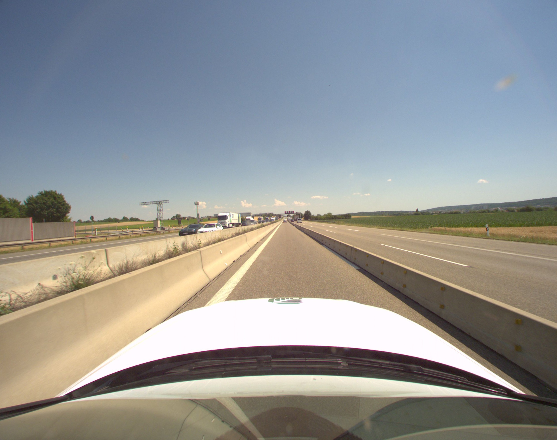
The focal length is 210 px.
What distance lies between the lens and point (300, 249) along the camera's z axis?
1070 centimetres

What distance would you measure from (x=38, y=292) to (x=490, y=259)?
13010 mm

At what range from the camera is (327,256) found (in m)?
8.54

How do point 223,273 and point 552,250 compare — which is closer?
point 223,273

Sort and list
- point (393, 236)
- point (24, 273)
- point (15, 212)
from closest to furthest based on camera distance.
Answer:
1. point (24, 273)
2. point (393, 236)
3. point (15, 212)

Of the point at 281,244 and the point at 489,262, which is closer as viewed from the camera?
the point at 489,262

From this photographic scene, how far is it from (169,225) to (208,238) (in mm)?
41878

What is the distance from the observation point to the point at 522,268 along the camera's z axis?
6.29 m

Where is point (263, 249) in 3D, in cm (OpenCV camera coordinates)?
(-97, 157, 1098)

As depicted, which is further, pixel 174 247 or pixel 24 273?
pixel 174 247

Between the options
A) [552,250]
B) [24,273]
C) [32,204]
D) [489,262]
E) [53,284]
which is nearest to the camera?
[24,273]

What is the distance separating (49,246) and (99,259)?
21557mm

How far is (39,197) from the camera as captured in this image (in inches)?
1832

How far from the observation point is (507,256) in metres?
8.23

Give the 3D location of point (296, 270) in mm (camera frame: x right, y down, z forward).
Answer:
(425, 1547, 6275)

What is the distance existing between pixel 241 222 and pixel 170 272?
64.7m

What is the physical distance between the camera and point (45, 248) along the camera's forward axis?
18475 mm

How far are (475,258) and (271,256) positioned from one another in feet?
25.5

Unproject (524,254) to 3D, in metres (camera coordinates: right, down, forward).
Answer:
(9.92, 1.44, 8.54)

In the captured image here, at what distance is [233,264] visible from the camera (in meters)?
7.34

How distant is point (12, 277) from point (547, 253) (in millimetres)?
16686

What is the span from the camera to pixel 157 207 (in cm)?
4400

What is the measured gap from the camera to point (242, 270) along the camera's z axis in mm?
6425
